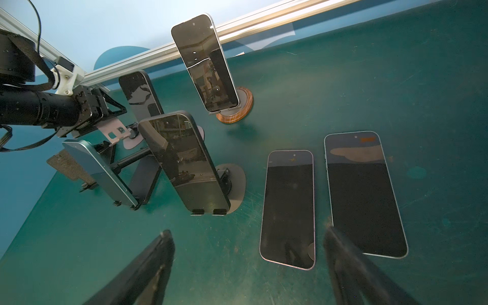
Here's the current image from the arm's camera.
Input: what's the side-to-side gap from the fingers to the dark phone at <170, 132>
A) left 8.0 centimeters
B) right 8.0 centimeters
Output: A
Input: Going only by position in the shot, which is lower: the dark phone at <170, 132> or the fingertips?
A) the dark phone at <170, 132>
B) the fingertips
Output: B
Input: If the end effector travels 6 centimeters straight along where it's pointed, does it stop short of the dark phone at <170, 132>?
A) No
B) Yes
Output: B
